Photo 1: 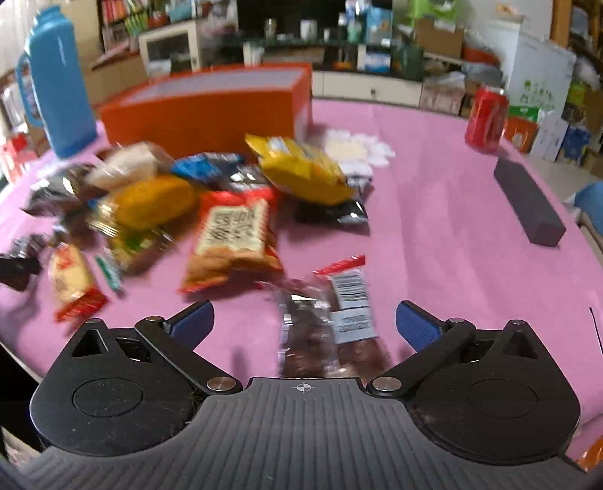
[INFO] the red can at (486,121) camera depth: 14.8 inches
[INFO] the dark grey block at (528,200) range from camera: 10.4 inches
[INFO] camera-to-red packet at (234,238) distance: 8.4 inches
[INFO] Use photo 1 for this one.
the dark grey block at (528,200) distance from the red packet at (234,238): 13.1 inches
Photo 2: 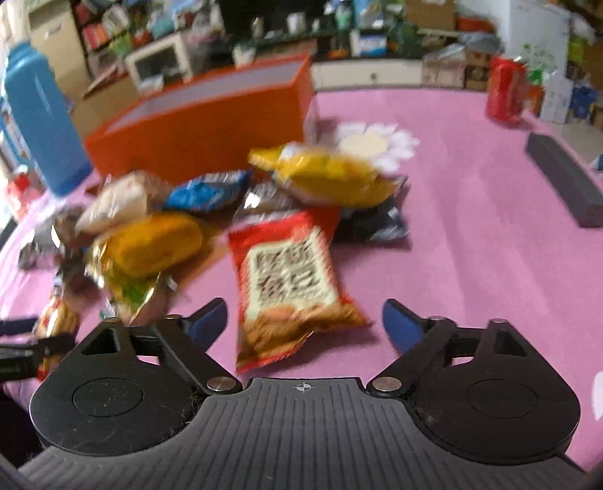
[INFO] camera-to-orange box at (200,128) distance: 10.0 inches
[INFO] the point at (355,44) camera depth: 46.1 inches
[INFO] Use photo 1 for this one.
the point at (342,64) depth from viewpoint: 52.3 inches
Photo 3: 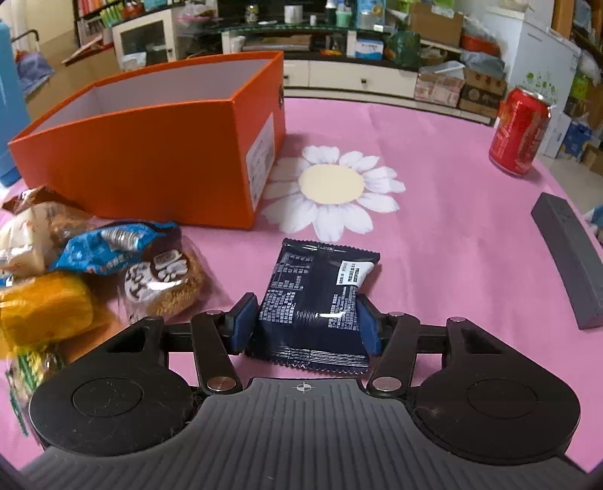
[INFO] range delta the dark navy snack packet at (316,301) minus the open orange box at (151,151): -1.3 inches
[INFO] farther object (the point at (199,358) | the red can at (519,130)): the red can at (519,130)
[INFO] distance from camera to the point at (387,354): 2.8 inches
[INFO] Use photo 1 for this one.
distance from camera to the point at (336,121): 18.4 inches
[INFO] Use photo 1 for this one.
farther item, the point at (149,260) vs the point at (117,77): the point at (117,77)
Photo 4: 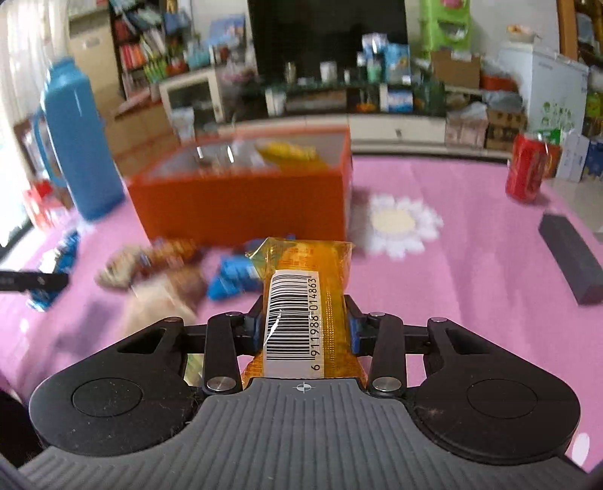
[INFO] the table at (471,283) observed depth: 10.6 inches
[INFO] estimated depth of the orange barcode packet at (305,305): 4.4 inches
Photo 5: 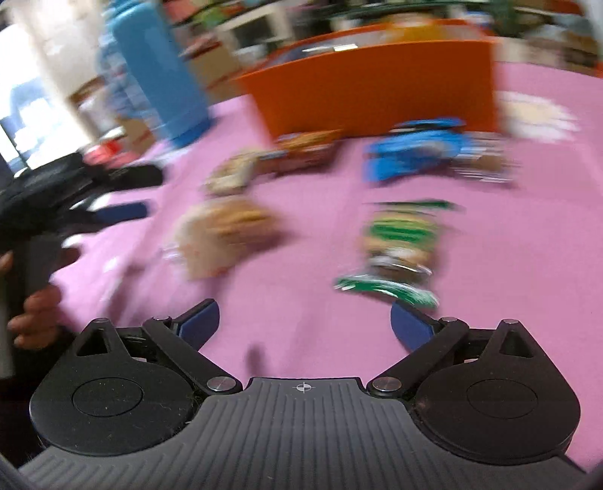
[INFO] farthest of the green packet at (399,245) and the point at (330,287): the point at (330,287)
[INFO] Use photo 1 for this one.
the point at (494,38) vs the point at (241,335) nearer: the point at (241,335)
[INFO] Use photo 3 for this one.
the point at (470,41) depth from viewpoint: 40.3 inches
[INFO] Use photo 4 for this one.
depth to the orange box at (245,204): 12.1 inches
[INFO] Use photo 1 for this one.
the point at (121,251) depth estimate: 8.3 inches
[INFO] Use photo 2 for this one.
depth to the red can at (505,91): 12.0 inches
